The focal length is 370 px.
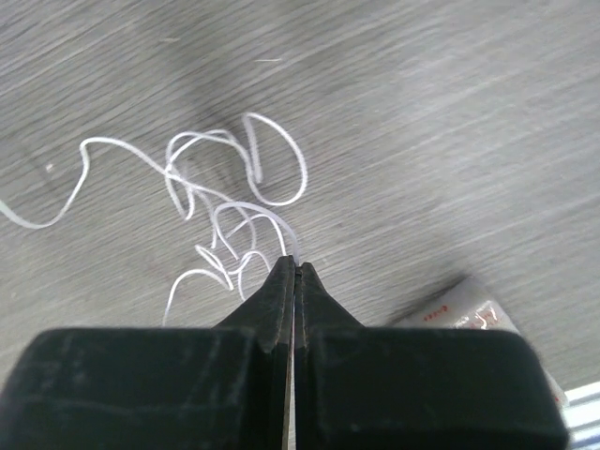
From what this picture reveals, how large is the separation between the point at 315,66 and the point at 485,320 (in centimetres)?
16.7

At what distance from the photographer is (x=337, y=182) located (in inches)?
8.05

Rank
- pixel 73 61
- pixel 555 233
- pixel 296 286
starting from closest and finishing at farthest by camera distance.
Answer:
1. pixel 296 286
2. pixel 73 61
3. pixel 555 233

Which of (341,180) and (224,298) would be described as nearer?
(341,180)

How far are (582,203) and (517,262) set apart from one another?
4.9 cm

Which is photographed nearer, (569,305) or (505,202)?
(505,202)

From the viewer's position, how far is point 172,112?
0.614 ft

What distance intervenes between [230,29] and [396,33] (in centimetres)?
8.0

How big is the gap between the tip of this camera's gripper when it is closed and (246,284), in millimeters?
86

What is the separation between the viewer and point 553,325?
0.812 feet

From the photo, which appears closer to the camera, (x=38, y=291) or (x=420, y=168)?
(x=420, y=168)

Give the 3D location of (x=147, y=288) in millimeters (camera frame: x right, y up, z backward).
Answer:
(-95, -39, -226)

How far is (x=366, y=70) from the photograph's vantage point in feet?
0.599

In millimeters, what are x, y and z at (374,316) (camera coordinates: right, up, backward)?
(48, -60, -240)

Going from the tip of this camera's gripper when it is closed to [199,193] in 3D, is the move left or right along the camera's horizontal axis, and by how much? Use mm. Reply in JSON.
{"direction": "left", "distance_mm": 54}

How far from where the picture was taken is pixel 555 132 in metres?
0.198

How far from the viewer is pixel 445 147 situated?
0.199 metres

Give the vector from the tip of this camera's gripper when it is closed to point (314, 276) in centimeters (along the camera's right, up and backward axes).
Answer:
(0.7, 0.1, 2.5)

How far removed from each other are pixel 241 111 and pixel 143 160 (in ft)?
0.195

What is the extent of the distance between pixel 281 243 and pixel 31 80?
0.497 feet

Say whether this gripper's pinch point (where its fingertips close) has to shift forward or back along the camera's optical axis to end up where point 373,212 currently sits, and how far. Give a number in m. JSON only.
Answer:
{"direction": "forward", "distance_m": 0.062}

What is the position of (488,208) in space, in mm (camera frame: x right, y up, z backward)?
(110, 9, -213)

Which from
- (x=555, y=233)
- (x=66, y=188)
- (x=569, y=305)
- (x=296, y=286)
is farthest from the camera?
(x=569, y=305)

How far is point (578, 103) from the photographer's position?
0.192 m

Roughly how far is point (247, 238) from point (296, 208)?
34mm

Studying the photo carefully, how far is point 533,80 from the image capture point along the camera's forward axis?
0.187 metres

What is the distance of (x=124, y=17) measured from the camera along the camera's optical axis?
170 mm
